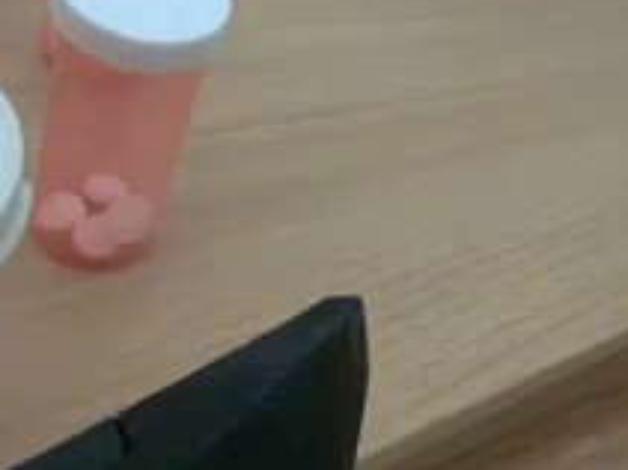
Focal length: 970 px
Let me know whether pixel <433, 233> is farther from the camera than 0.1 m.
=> Yes
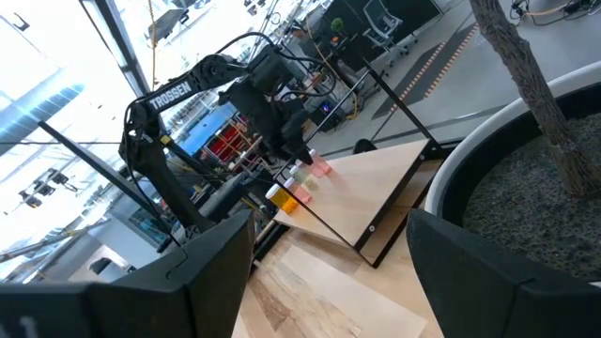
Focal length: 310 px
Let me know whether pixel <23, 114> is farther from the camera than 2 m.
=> Yes
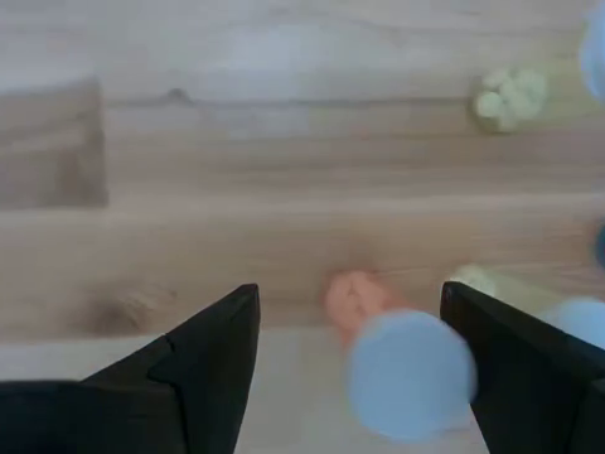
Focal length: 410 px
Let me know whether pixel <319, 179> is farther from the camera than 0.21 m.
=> No
